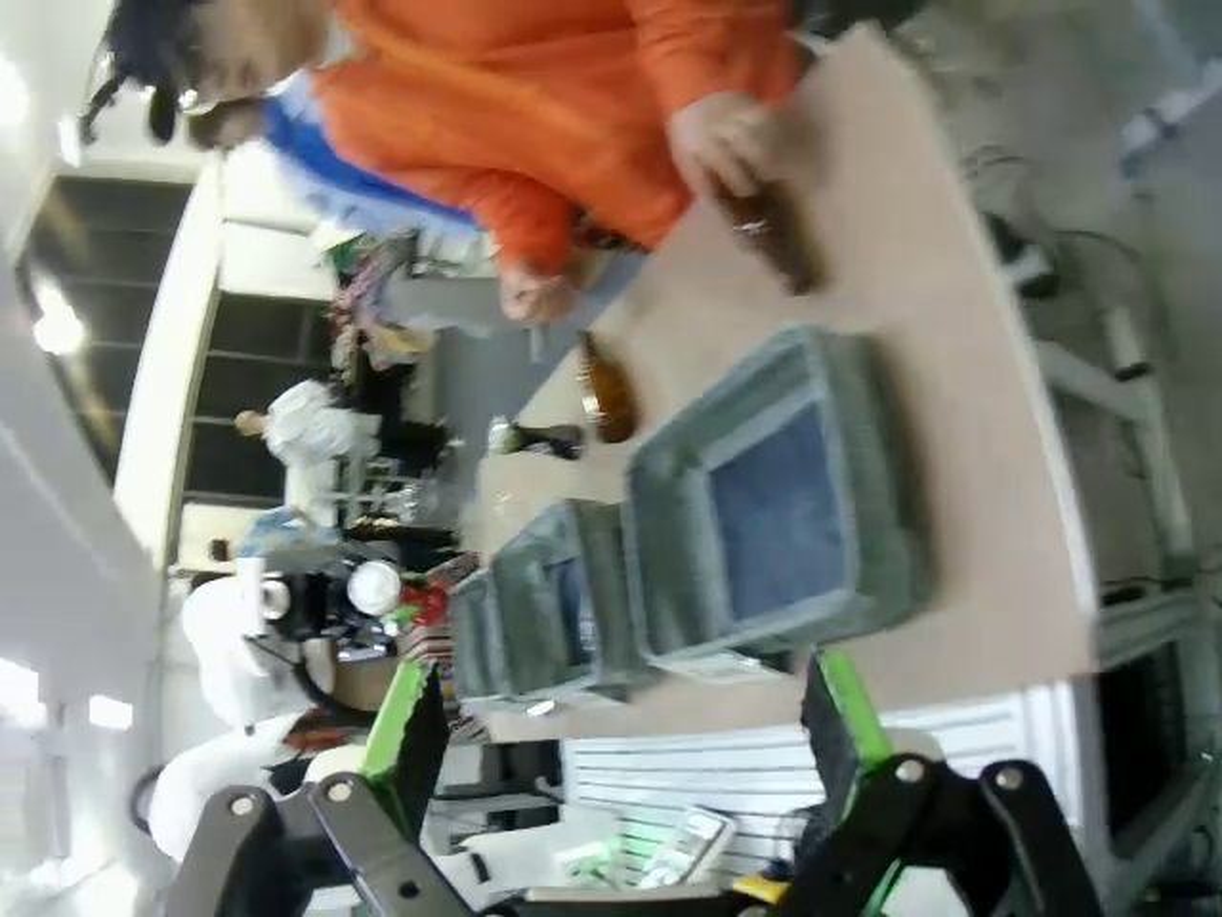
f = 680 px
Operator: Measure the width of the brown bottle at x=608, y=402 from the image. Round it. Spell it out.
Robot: six centimetres
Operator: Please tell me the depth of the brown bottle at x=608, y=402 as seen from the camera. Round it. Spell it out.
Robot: eighty-eight centimetres
